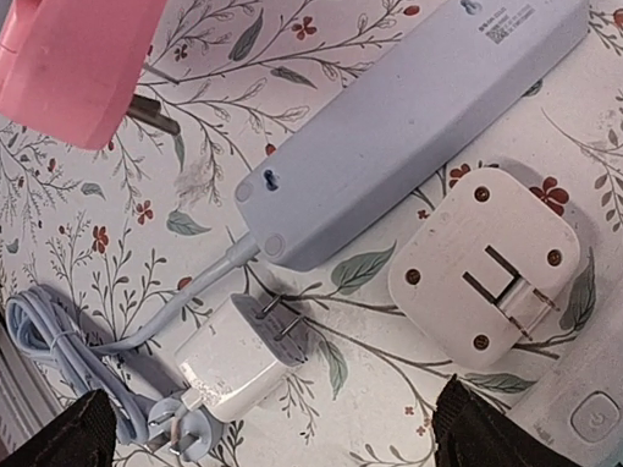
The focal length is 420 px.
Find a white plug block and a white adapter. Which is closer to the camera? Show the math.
White plug block: at (233, 362), depth: about 16.4 cm
White adapter: at (480, 274), depth: about 13.4 cm
Comparison: 13.4 < 16.4
Closer: white adapter
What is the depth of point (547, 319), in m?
0.131
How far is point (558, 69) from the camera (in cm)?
14.0
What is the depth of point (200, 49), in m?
0.242
